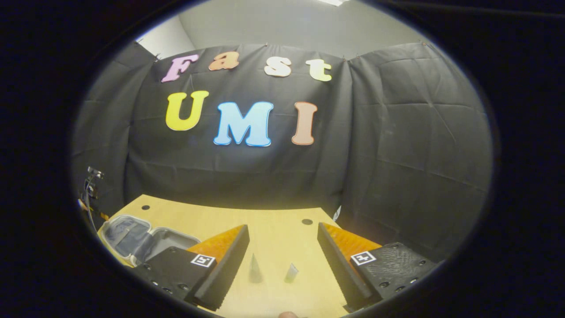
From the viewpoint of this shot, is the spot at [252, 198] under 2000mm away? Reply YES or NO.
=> YES
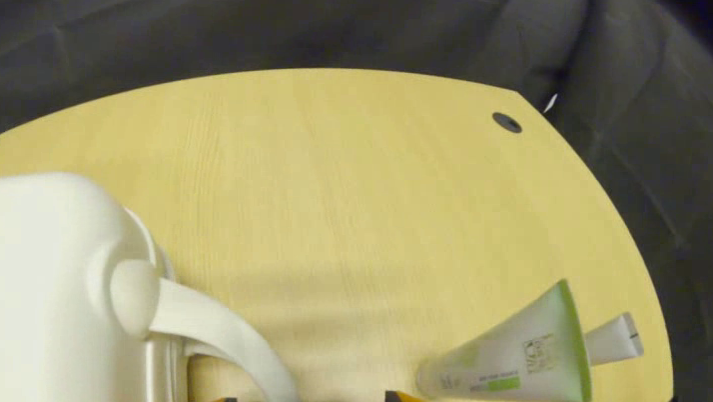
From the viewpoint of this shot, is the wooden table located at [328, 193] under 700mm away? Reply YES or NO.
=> YES
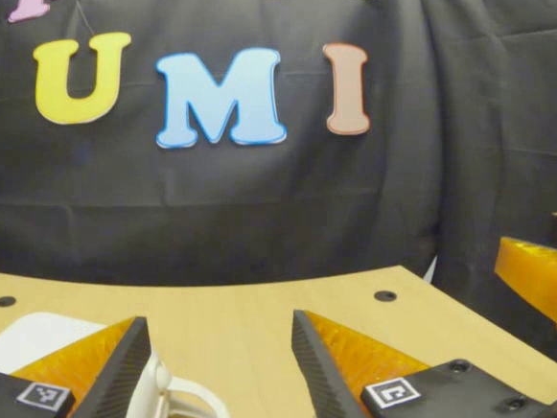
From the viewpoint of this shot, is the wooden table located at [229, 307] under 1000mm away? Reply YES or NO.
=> YES
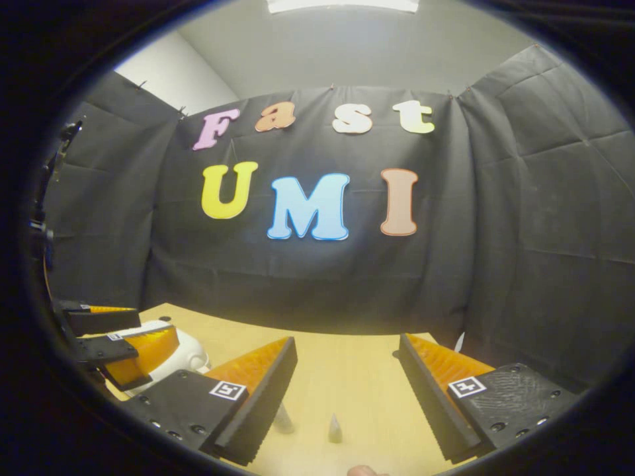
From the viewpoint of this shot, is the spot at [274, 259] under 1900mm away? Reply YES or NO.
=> YES
